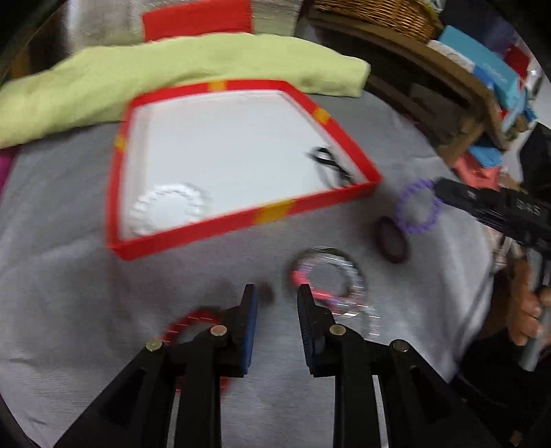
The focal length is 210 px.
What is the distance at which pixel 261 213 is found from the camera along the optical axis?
16.5 centimetres

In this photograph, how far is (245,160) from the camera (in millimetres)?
214

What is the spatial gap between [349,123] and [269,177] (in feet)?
0.772

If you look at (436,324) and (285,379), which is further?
(436,324)

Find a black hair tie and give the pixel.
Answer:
(327, 161)

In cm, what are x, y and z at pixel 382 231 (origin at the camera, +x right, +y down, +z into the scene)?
(11.4, -0.5, 20.5)

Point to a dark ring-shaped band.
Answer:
(391,239)

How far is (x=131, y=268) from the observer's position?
14.4 cm

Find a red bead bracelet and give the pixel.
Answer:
[187, 320]

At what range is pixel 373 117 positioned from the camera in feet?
1.234

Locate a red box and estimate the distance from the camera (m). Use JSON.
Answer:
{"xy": [248, 216], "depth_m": 0.162}

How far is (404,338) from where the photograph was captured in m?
0.153

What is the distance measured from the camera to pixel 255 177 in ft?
0.669

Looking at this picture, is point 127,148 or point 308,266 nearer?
point 308,266

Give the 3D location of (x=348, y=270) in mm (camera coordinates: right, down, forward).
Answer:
(64, 29, 175)

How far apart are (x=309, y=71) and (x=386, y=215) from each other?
308 mm

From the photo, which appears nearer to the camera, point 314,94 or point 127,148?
point 127,148

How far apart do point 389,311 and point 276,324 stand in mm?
104

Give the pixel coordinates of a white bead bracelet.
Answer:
(169, 208)

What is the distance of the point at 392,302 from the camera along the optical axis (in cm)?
16.7

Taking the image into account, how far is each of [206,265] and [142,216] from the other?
3.05 inches

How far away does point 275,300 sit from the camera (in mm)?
153

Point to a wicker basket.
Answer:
(375, 13)
